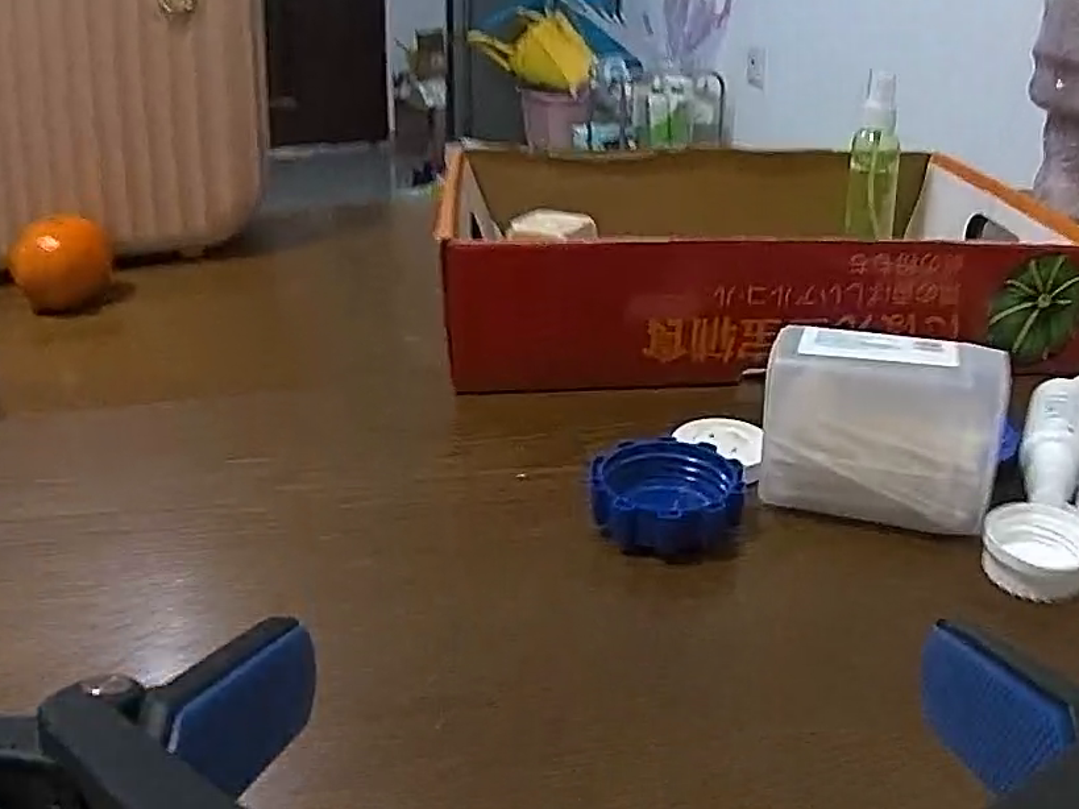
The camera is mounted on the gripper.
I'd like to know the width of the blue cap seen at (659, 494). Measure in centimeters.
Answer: 5.2
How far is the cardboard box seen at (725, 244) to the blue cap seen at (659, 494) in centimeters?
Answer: 13.5
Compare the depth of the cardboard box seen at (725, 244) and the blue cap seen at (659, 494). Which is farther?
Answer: cardboard box
